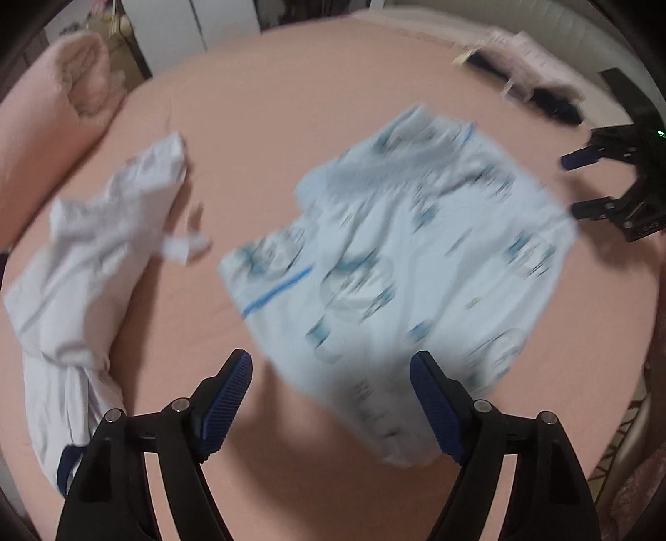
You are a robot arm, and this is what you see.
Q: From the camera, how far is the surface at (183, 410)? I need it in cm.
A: Approx. 7 centimeters
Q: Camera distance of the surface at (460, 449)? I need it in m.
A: Approx. 0.06 meters
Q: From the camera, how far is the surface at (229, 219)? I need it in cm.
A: Approx. 22 centimeters
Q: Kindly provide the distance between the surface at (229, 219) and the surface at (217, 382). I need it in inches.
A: Approx. 7 inches
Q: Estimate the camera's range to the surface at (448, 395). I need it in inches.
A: Approx. 3 inches
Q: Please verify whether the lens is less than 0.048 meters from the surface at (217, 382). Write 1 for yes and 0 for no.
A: 0
